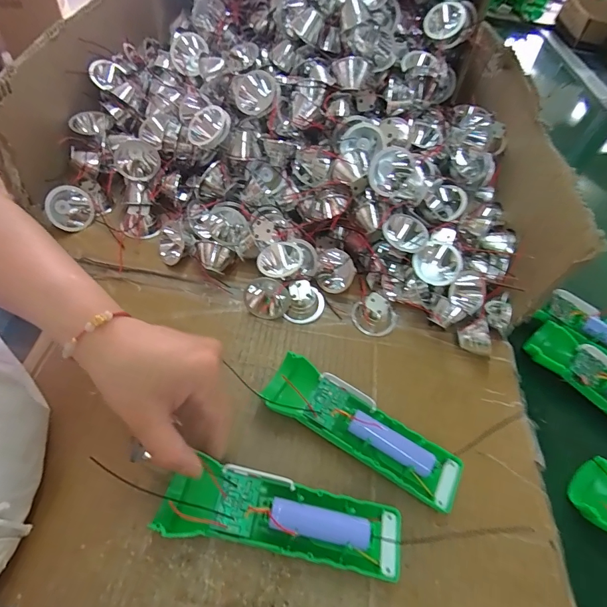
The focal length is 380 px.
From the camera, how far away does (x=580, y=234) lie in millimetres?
302

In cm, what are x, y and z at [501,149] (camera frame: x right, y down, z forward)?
(22.6, -17.6, 43.2)

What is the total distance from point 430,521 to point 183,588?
171 mm

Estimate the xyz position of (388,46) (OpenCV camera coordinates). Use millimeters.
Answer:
(88, -265, 389)

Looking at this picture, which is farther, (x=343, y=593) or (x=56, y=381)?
(x=56, y=381)

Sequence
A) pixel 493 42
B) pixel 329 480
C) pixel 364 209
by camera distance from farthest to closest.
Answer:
1. pixel 493 42
2. pixel 364 209
3. pixel 329 480

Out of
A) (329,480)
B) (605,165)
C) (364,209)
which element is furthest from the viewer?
(605,165)

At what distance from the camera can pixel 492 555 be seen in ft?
0.85

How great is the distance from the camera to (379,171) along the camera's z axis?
1.209 feet

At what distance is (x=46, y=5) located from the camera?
4.127 ft

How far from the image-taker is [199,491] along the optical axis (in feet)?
0.86

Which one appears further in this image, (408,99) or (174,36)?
(174,36)

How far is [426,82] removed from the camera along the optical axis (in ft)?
1.32

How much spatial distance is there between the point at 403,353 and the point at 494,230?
0.559 ft

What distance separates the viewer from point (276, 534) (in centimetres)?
24.2

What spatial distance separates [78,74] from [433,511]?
520mm

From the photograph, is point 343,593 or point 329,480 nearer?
point 343,593

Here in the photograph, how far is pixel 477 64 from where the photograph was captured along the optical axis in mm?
481

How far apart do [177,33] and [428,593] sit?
0.57 meters

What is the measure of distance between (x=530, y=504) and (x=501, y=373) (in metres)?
0.11

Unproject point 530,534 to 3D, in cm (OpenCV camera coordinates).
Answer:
(16.0, 16.2, 26.6)

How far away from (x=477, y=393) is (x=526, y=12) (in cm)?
105.8

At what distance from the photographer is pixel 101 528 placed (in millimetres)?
253
